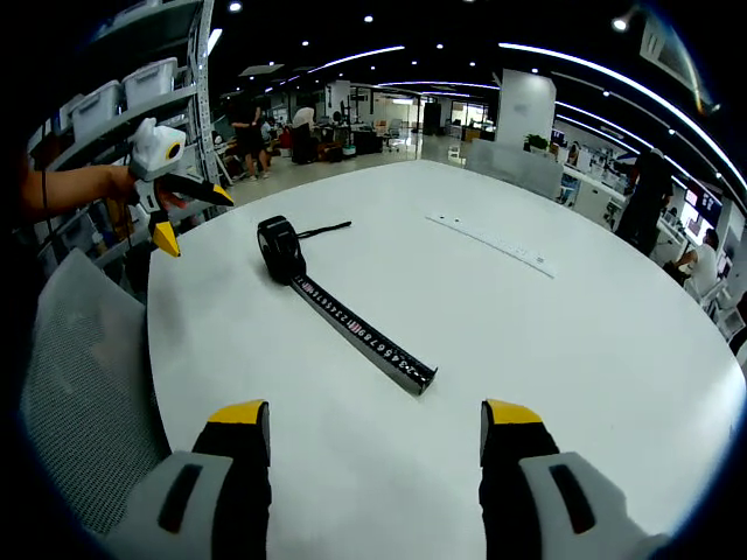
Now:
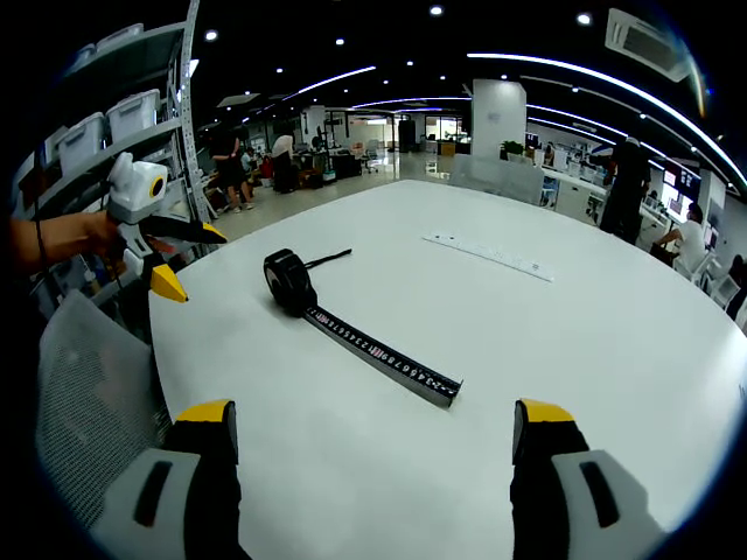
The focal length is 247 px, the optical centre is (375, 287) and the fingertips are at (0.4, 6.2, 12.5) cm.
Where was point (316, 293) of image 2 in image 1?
[306, 262]
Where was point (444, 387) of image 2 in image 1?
[417, 372]
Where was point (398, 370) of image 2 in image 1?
[373, 348]
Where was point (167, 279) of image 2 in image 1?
[165, 235]
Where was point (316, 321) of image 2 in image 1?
[302, 290]
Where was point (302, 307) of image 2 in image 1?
[290, 275]
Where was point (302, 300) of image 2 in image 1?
[291, 268]
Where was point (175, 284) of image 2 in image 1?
[172, 240]
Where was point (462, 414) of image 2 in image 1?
[435, 403]
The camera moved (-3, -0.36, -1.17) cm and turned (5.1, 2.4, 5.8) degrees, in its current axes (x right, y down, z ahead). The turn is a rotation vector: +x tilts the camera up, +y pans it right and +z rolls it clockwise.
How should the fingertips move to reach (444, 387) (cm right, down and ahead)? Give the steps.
Match in image 1: (417, 372)
Lens distortion: too large to triangulate
Estimated depth ≈ 23.1 cm
Right of the camera ≈ 7.0 cm
Down from the camera ≈ 10.2 cm
Offset = (right, down, depth) − fingertips = (7.0, 10.2, 23.1) − (0.4, 6.2, 12.5) = (6.6, 4.0, 10.6) cm
If I closed now, would that point be between the fingertips? no
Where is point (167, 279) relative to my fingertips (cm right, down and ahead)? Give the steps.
Match in image 1: (165, 235)
Lens distortion: too large to triangulate
Estimated depth ≈ 17.1 cm
Right of the camera ≈ -19.6 cm
Down from the camera ≈ -0.7 cm
Offset = (right, down, depth) − fingertips = (-19.6, -0.7, 17.1) − (0.4, 6.2, 12.5) = (-20.0, -6.9, 4.6) cm
If I closed now, would that point be between the fingertips? no
